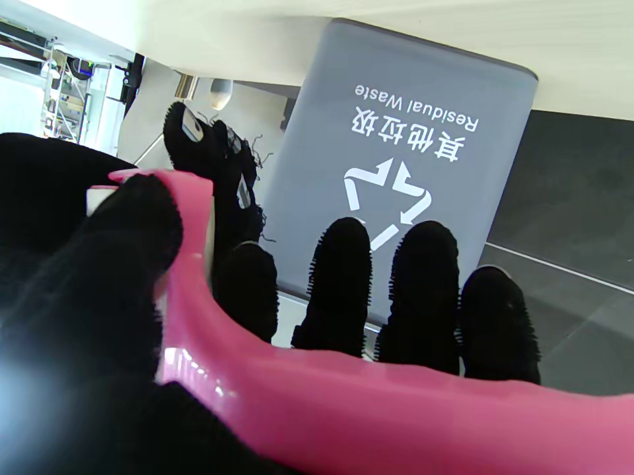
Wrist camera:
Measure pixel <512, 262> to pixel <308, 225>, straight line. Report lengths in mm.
270 mm

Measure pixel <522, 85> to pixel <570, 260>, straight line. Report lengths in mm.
216 mm

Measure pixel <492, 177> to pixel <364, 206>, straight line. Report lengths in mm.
110 mm

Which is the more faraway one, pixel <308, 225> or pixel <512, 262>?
Pixel <512, 262>

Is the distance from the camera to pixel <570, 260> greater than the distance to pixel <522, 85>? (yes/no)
Yes

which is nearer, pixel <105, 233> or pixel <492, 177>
Pixel <105, 233>

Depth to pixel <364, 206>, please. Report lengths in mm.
325 mm

